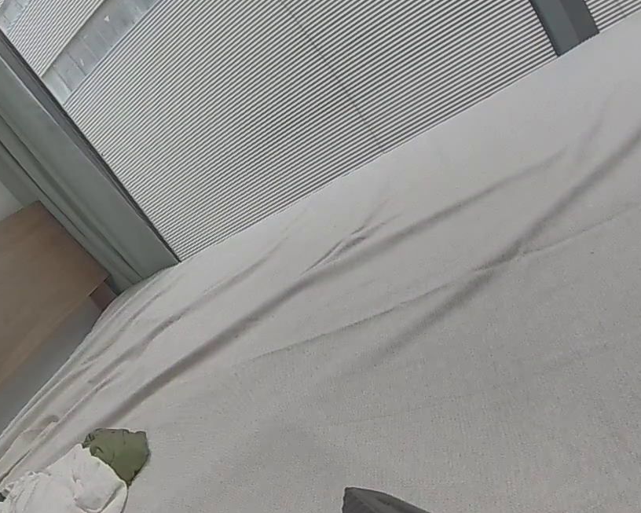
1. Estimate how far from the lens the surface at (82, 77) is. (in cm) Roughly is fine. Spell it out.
One hundred twelve centimetres.
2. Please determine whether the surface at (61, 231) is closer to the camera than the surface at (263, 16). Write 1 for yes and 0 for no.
0
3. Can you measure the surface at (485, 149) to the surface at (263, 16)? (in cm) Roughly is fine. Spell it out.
Seventy-one centimetres.
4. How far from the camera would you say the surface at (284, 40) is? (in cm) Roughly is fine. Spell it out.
One hundred seven centimetres.
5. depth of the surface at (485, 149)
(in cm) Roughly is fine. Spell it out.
Seventy-one centimetres.
